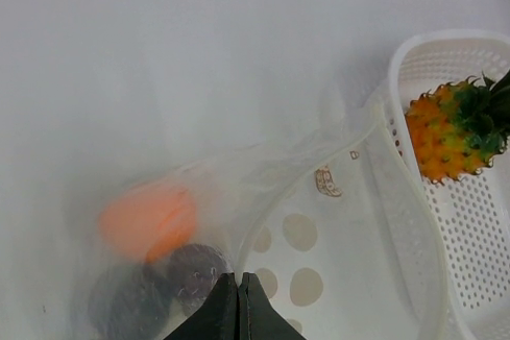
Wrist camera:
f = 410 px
Input: To crop this photo so the orange fruit seen at <150, 221> is cut out but the pineapple stays in, which side should be trimmed: right or left?
Output: left
Input: Viewed upside down, would the pineapple look lower in the photo than the orange fruit seen at <150, 221>?
Output: yes
Input: If y counts upward from the bottom of the image, does min(y of the pineapple, y of the orange fruit seen at <150, 221>) equal the y of the pineapple?
Output: no
Input: Trimming the picture from its left side, which would disappear sooner: the pineapple or the orange fruit seen at <150, 221>?
Output: the orange fruit
